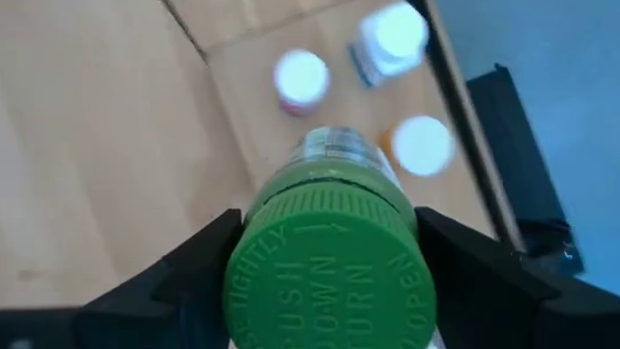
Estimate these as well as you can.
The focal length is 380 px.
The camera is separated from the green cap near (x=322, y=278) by 7.5 centimetres.
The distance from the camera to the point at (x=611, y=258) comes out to 129.6 centimetres.
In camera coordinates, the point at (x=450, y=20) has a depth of 124.0 centimetres.
